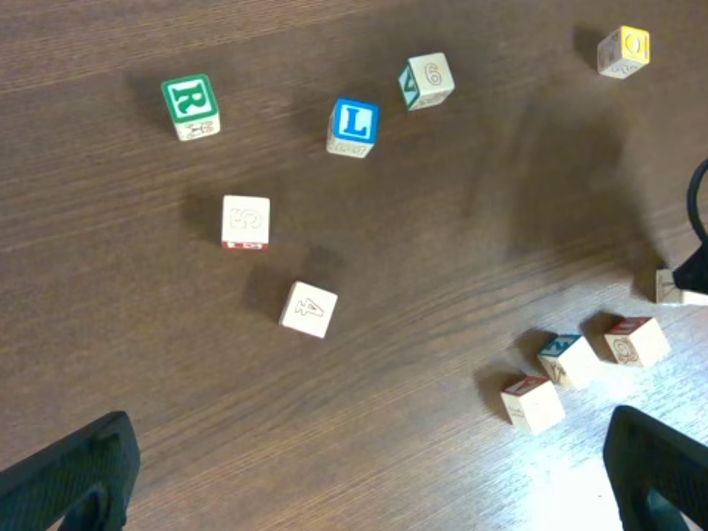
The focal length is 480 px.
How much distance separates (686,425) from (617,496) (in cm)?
41.6

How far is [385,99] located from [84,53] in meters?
0.22

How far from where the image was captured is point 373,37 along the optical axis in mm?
390

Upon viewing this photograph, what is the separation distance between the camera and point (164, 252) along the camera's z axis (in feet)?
1.10

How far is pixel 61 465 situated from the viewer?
7.4cm

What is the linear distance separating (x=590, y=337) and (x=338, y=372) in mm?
219

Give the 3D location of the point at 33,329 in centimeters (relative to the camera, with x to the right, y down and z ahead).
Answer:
(-20.4, 4.1, 31.2)

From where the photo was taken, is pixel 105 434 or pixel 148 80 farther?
pixel 148 80

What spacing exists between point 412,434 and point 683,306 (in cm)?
28.2

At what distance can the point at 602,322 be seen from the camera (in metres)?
0.40

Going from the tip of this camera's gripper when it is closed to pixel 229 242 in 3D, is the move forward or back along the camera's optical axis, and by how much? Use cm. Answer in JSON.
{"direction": "forward", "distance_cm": 22.9}

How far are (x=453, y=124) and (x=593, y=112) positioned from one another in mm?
143

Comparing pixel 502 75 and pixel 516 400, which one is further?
pixel 502 75

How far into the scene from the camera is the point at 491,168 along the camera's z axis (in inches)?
15.70

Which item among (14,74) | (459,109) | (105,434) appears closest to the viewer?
(105,434)

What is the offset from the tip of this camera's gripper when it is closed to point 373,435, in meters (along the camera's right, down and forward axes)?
(0.012, 0.091, 0.254)

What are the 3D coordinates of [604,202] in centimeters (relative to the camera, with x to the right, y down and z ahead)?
(22.5, -5.6, 41.9)

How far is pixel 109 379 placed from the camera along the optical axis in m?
0.32

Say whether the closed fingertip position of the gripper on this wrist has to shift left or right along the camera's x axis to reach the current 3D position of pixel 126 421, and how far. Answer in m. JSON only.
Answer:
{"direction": "left", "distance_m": 0.046}

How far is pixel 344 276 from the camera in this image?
36.0 centimetres

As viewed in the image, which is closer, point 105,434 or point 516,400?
point 105,434

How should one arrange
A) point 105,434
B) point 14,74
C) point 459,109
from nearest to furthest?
point 105,434
point 14,74
point 459,109

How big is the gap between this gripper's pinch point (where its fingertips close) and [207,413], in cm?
26.2

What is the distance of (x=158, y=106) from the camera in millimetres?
347

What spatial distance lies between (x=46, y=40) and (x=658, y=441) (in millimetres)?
412

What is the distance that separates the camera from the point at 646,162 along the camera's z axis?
17.16 inches

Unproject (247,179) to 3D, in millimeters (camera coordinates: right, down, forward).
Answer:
(-78, -63, 354)
